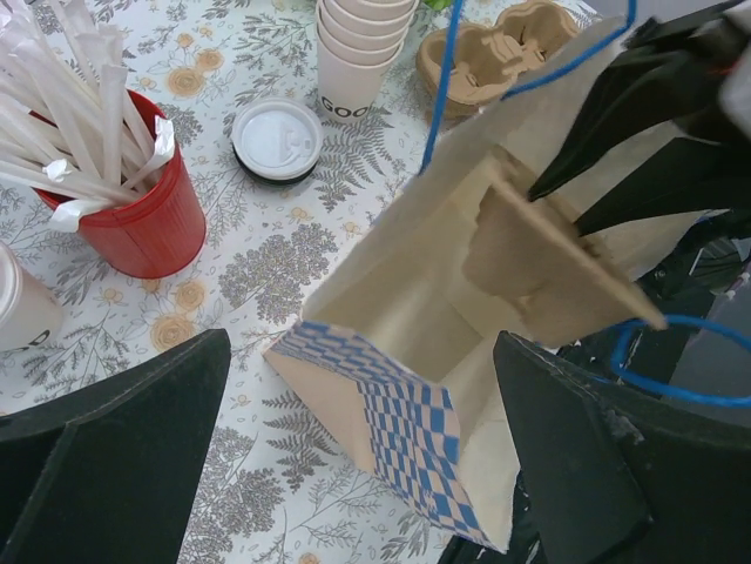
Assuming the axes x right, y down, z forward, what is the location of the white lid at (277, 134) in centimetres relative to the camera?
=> (-9.5, -16.1, 48.9)
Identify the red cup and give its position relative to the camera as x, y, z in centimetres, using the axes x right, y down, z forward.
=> (-17.5, -3.9, 36.9)
